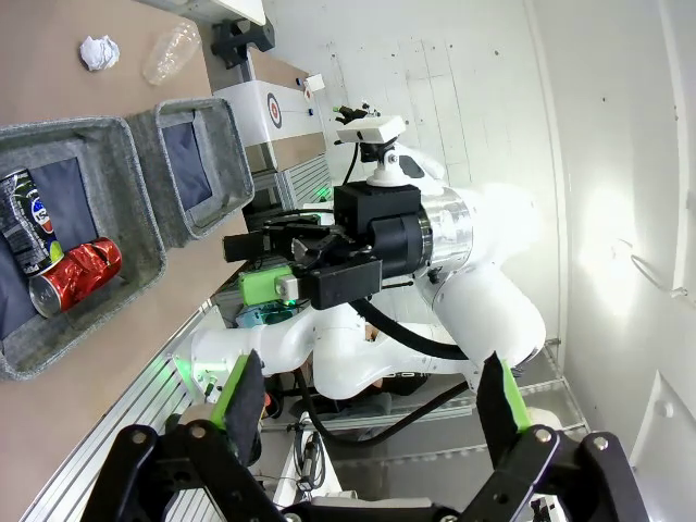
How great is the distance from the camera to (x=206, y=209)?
0.739 meters

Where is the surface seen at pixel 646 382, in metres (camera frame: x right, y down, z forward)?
(2.008, 0.787, 2.074)

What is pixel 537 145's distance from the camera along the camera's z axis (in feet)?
9.979

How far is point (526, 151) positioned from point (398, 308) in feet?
5.992

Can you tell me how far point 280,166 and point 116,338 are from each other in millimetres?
1412

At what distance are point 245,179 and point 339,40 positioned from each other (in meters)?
2.851

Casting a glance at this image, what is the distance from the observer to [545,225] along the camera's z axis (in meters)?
3.270

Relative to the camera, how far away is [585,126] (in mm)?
2450

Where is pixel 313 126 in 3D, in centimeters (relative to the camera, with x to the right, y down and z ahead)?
(-24.9, -92.4, 249.7)

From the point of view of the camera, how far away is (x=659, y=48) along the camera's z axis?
1377 mm

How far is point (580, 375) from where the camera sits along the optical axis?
320.7 centimetres

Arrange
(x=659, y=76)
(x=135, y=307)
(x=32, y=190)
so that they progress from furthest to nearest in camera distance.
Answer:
(x=659, y=76) → (x=135, y=307) → (x=32, y=190)

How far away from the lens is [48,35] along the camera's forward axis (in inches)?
13.70

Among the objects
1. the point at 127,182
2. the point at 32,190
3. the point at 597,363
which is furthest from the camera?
the point at 597,363

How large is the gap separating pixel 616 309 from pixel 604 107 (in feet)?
4.752

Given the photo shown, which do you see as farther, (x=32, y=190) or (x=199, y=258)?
(x=199, y=258)

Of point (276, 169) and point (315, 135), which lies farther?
point (315, 135)

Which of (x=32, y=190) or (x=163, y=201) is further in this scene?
(x=163, y=201)

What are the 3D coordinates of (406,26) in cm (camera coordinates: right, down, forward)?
(46.3, -202.9, 290.0)

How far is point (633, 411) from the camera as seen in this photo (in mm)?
2240

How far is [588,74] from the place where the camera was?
2.192 meters

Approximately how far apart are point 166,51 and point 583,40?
272.8 cm

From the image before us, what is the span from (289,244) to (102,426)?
512 millimetres
